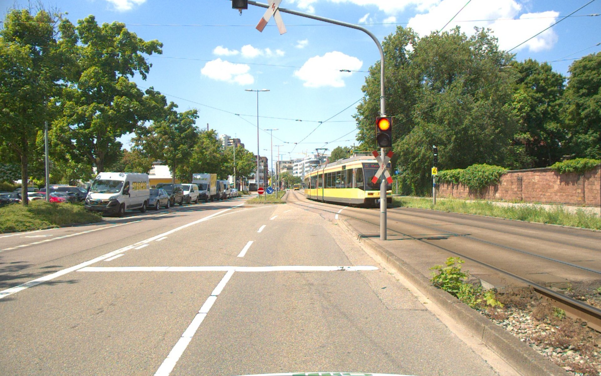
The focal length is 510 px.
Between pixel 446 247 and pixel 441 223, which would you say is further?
pixel 441 223

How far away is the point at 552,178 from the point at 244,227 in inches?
748

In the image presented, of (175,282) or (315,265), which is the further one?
(315,265)

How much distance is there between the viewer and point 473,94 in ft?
180

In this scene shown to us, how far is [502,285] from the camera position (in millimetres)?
6876

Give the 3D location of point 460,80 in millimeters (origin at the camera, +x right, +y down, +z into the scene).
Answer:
(15710, -10063, 51280)

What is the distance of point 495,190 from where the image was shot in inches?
1429

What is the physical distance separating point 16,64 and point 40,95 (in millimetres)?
1746

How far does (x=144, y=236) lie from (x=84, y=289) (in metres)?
8.58

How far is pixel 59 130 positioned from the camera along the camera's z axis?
2881cm

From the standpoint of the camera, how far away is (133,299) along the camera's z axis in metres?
6.72

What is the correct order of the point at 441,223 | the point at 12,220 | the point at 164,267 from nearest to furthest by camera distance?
1. the point at 164,267
2. the point at 441,223
3. the point at 12,220

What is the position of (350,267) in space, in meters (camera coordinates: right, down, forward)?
(0.85, 1.47, 9.47)

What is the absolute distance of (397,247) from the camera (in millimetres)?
11274

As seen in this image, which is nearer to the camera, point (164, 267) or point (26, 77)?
point (164, 267)

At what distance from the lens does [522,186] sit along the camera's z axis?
32.0 meters

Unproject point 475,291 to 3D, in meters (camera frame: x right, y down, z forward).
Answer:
(2.20, 1.32, 6.56)

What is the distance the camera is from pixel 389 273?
345 inches

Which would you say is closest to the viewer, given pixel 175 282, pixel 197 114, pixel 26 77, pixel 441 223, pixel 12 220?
pixel 175 282

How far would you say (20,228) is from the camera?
791 inches

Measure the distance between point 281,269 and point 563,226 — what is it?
10755 millimetres

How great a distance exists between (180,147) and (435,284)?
1935 inches

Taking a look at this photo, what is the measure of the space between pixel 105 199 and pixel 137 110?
5.64m
